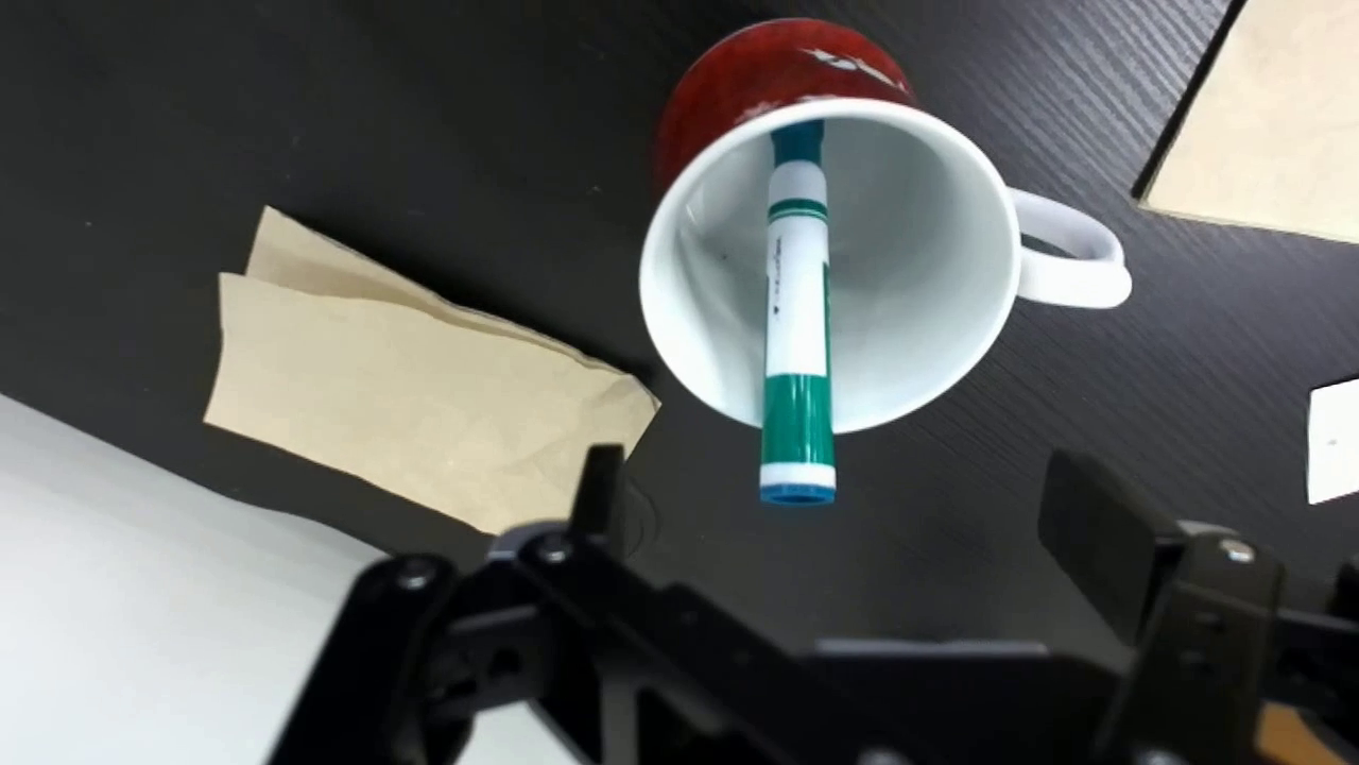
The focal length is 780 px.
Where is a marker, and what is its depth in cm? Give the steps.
Position in the image: (798, 318)
Opposite edges: (768, 313), (830, 313)
Apparent span = 830 - 768 = 62 px
Actual span ≈ 1.6 cm
Depth = focal length · actual span / apparent span = 780 · 1.6 / 62 = 20.1 cm
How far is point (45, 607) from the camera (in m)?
0.389
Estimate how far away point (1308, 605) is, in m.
0.115
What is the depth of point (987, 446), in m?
0.347
